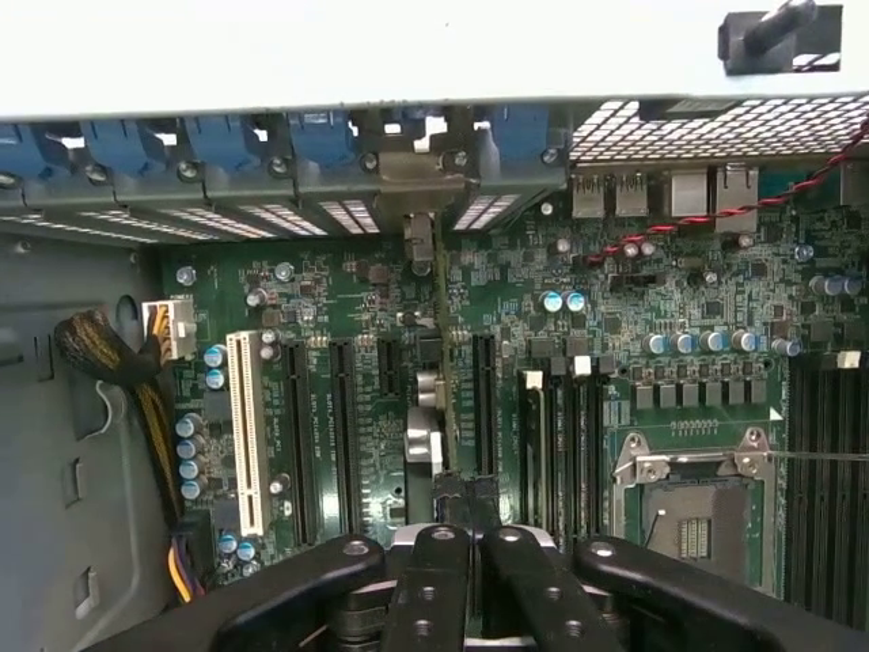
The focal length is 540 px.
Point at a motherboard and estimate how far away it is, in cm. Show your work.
Position in the image: (617, 386)
Endpoints: (176, 406), (791, 390)
Apparent span = √((791 − 176)² + (406 − 390)²) = 615 px
True span ≈ 27.5 cm
Depth = focal length × true span / apparent span = 540 × 27.5 / 615 = 24.1 cm
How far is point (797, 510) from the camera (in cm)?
24.2
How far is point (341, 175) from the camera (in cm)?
12.0
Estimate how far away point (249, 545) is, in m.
0.231
